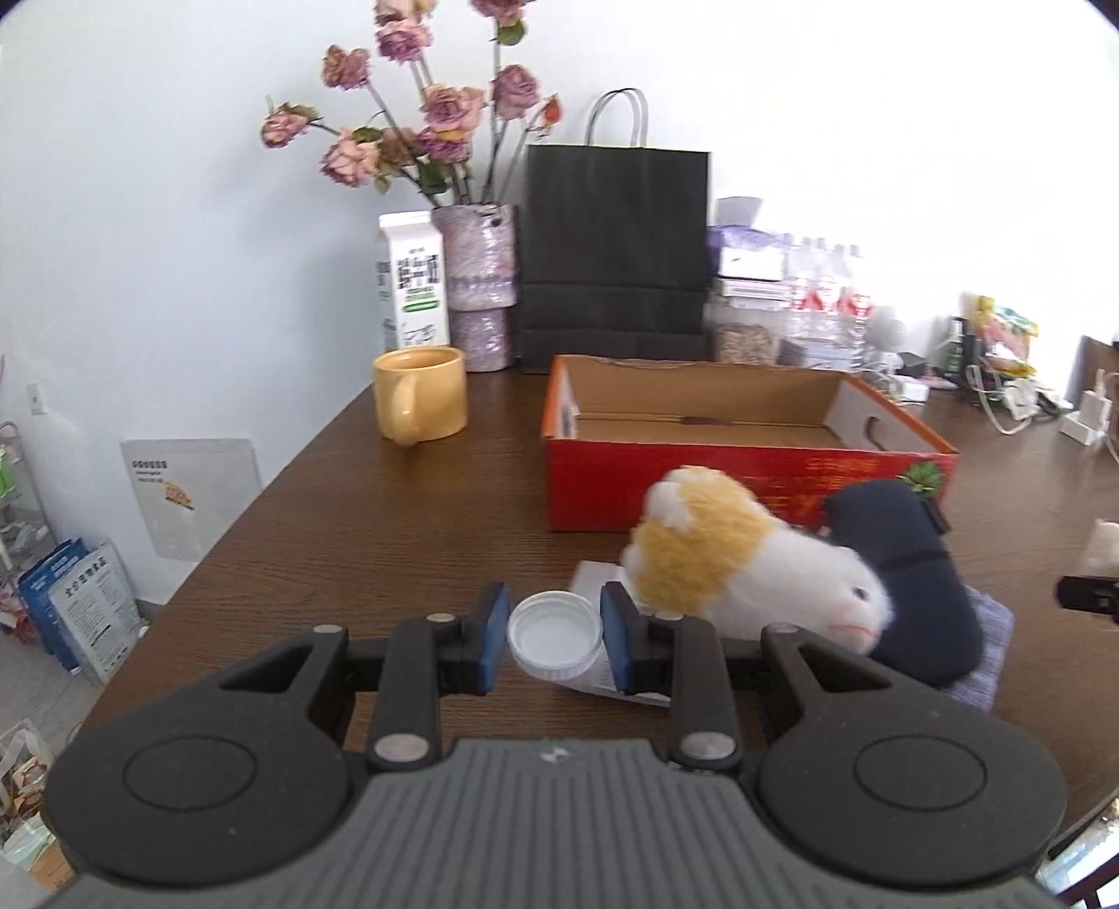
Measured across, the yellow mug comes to 9.2 cm.
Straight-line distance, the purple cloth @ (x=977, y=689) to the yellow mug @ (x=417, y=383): 49.9 cm.
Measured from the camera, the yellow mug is 47.9 cm away.
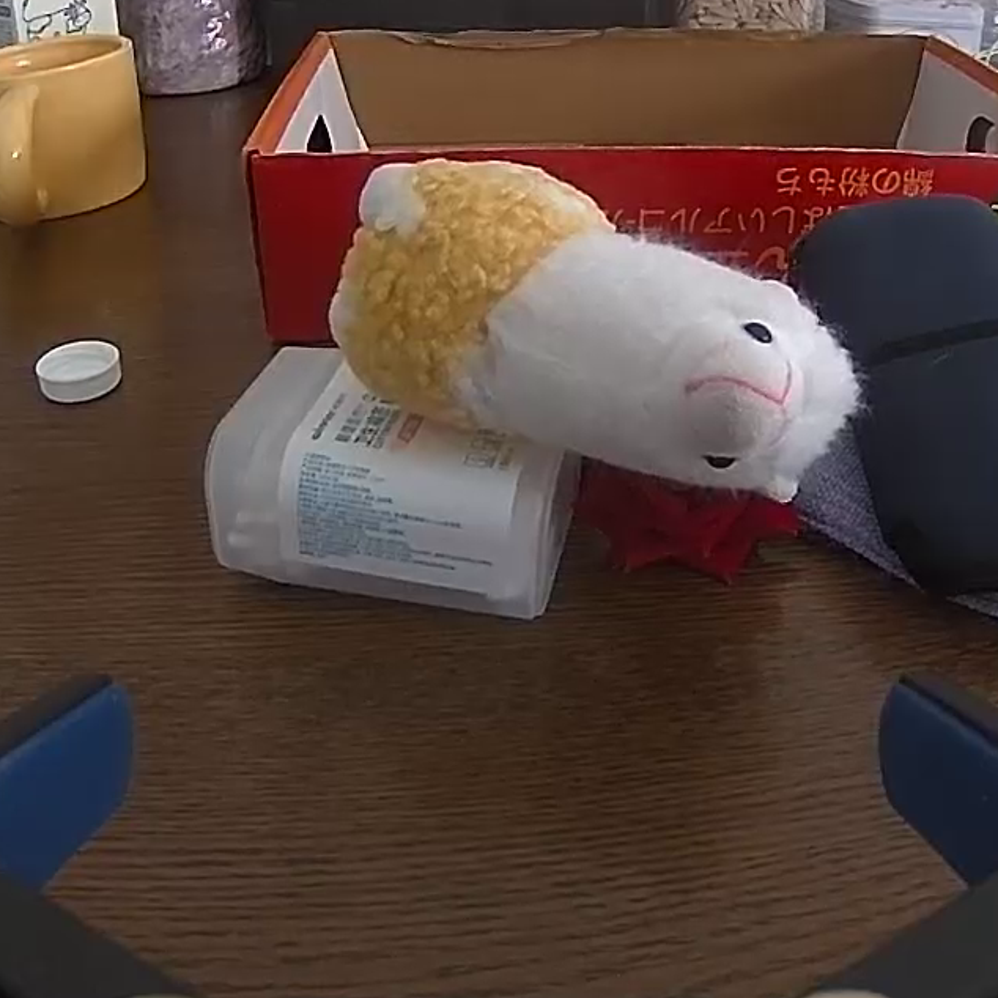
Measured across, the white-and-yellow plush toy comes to 4.8 cm.
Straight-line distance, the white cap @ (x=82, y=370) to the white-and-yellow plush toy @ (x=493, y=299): 20.3 cm.
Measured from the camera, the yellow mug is 53.2 cm away.
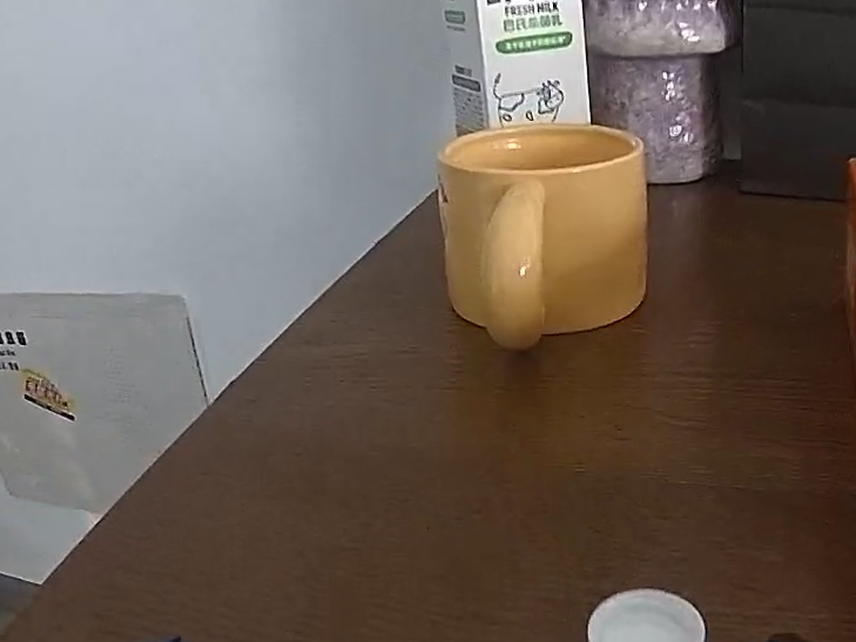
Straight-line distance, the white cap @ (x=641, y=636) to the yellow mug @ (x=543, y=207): 19.6 cm.
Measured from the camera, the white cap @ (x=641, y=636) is 21.8 cm away.
